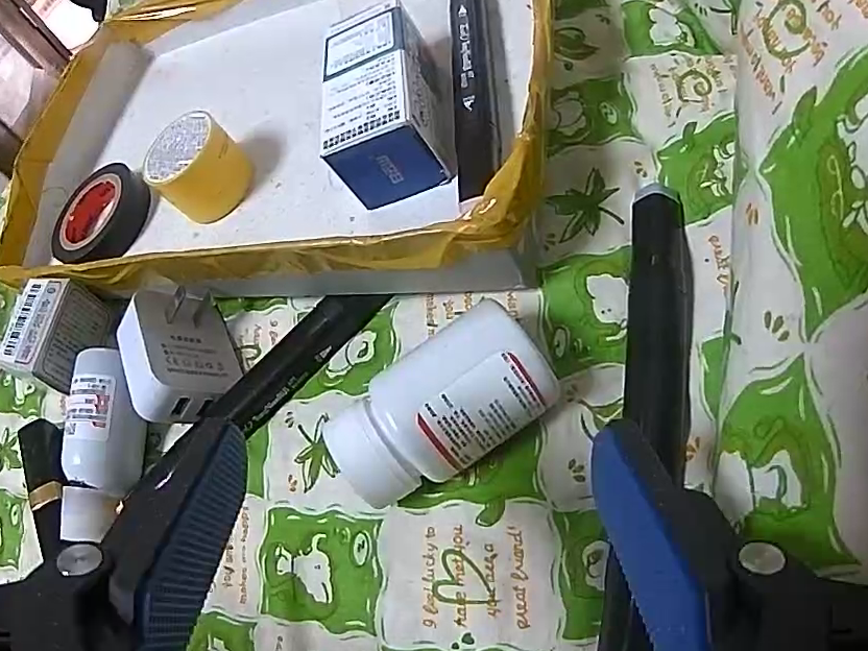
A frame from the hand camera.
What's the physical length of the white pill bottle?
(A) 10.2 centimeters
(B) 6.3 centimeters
(B) 6.3 centimeters
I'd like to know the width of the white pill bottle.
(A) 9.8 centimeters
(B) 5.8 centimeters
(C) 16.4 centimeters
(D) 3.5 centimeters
(D) 3.5 centimeters
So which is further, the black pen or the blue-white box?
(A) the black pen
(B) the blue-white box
(B) the blue-white box
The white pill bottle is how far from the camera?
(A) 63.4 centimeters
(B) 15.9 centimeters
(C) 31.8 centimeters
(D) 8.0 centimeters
(B) 15.9 centimeters
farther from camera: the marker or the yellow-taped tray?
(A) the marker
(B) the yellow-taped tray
(A) the marker
